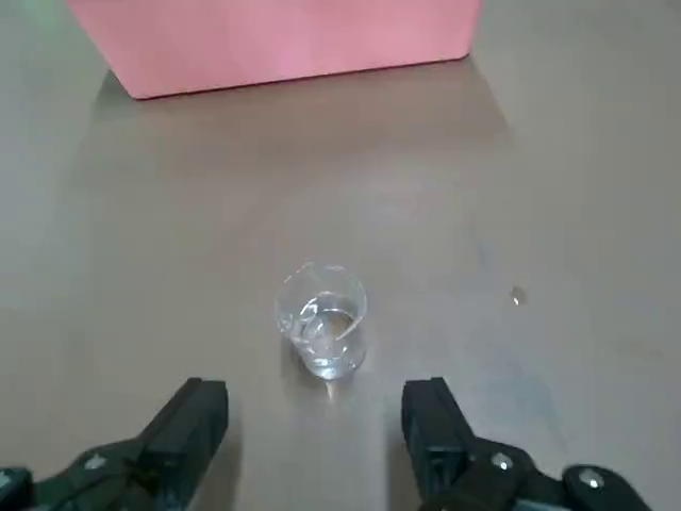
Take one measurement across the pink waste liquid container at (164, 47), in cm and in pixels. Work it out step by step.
Actual size ≈ 29.6 cm
Edges: (99, 49), (469, 49)
Apparent size = 469 − 99 = 370 px
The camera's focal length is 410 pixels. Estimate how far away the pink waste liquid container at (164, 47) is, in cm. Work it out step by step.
Depth = focal length × actual size / apparent size = 410 × 29.6 / 370 = 32.8 cm
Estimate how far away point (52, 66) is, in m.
0.41
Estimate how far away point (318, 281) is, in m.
0.23
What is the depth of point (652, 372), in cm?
18.9
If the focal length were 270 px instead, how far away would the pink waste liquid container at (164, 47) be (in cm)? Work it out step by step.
Depth = focal length × actual size / apparent size = 270 × 29.6 / 370 = 21.6 cm
